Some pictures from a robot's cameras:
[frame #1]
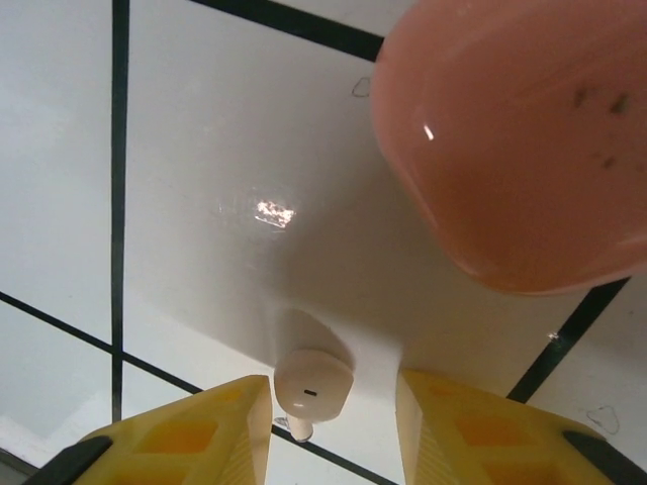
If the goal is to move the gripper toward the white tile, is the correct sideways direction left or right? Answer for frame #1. left
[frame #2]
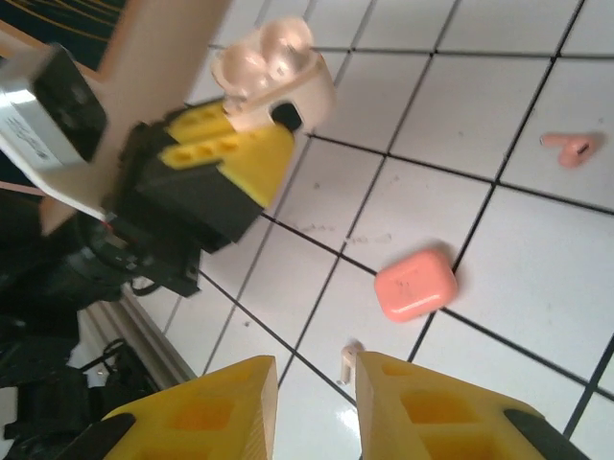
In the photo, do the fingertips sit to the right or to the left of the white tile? left
